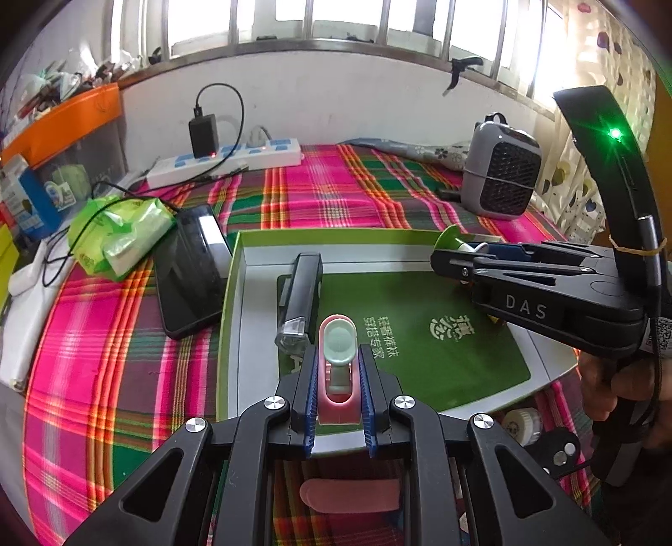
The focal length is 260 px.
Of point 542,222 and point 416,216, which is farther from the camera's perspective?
point 542,222

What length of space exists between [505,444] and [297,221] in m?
0.247

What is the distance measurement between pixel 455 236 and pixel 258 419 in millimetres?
169

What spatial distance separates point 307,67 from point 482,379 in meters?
0.513

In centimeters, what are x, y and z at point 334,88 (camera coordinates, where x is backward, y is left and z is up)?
(-37.4, 0.1, 36.1)

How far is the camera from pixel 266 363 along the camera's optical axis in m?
0.144

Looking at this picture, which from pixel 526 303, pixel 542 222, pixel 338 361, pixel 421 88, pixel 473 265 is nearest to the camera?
pixel 526 303

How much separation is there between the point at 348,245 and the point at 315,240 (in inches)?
1.03

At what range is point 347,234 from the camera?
189 mm

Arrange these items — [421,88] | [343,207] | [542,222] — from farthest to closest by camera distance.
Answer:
[421,88], [542,222], [343,207]

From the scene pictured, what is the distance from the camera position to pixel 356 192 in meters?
0.310

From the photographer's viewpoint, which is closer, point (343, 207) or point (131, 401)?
point (131, 401)

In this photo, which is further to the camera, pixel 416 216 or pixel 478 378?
pixel 416 216

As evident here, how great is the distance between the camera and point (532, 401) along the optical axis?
139mm

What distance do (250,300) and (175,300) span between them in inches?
2.51

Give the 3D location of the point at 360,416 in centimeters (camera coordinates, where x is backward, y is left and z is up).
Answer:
(-9.6, -1.1, -5.4)

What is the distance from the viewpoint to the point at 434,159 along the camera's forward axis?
1.296ft

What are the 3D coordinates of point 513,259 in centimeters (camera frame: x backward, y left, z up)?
(-14.6, -12.1, 1.8)

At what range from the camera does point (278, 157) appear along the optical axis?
1.124ft

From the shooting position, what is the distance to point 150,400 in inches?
4.96

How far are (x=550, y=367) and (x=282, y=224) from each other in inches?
11.21

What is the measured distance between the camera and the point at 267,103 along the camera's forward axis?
37.7 centimetres

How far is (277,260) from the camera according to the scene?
19.5cm
